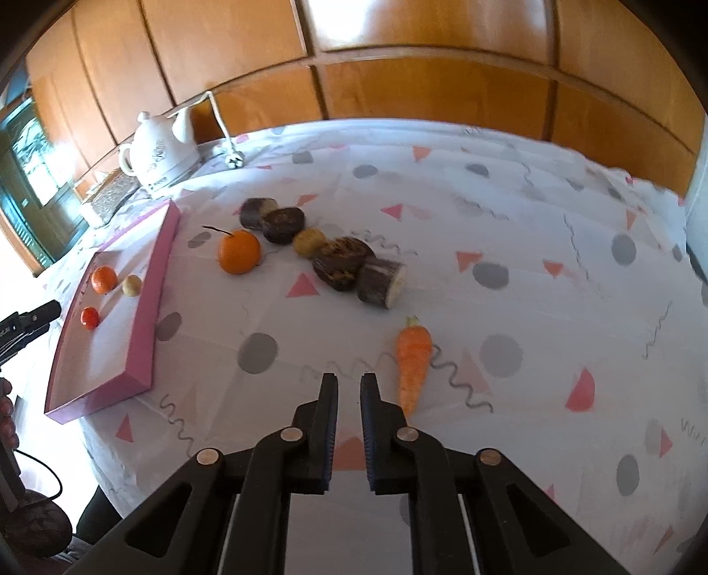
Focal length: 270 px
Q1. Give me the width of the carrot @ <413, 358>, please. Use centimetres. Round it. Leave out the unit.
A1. 2

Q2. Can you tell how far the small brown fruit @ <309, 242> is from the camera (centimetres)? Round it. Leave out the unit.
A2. 22

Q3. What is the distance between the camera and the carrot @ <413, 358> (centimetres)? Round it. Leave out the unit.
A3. 15

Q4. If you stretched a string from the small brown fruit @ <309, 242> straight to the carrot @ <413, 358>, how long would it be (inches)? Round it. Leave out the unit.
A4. 5

